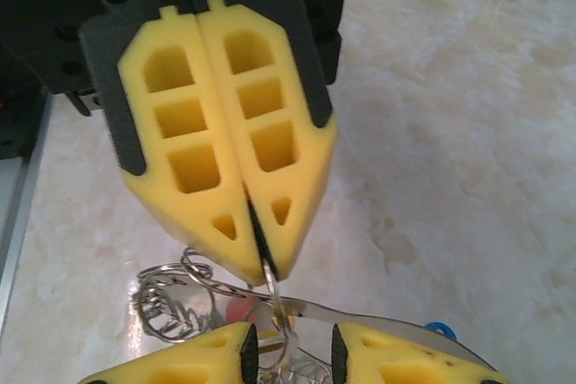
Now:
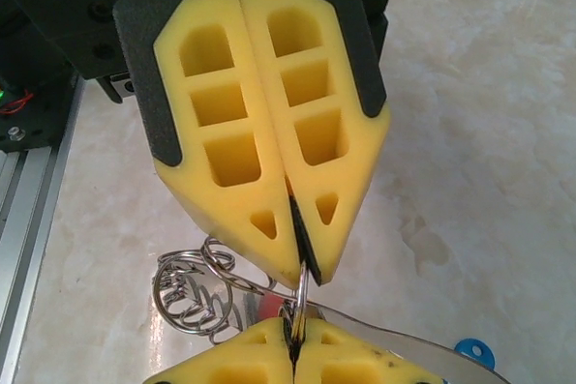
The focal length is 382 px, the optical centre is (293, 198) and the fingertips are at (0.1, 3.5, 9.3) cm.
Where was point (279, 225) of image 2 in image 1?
[238, 227]
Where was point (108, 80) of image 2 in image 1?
[77, 95]
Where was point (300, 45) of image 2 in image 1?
[255, 64]
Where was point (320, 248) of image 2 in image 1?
[276, 246]
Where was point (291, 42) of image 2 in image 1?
[247, 60]
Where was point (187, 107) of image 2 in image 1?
[150, 121]
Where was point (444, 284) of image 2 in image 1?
[412, 283]
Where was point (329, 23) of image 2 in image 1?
[280, 44]
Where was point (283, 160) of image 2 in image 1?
[240, 167]
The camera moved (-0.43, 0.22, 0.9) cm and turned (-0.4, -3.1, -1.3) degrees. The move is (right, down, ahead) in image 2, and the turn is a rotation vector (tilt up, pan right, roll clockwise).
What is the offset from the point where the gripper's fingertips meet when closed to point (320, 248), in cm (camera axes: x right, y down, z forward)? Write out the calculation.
Match in image 1: (276, 246)
Lens distortion: small
Corrected for the turn = (276, 246) rotated by (0.4, 3.1, 1.3) degrees = (296, 243)
Disparity in x = 296 - 320 = -24 px
Pixels from centre = 296 - 293 = 3 px
Depth = (focal length * move right - pixels from centre * move ahead) / disparity = (382 * (-0.43) - 3 * 0.9) / (-24) = (-164.26 - 2.7) / (-24) = -166.96 / (-24) = 7.0 cm
Right of the camera = (x - centre x) * depth / focal length = (320 - 293) * 7.0 / 382 = 0.5 cm
Down from the camera = (y - centre y) * depth / focal length = (248 - 198) * 7.0 / 382 = 0.9 cm
From the fingertips = (right, down, depth) - fingertips = (0.5, 0.9, 7.0) - (0.1, 3.5, 9.3) = (0.4, -2.6, -2.3) cm
Between the fingers? no
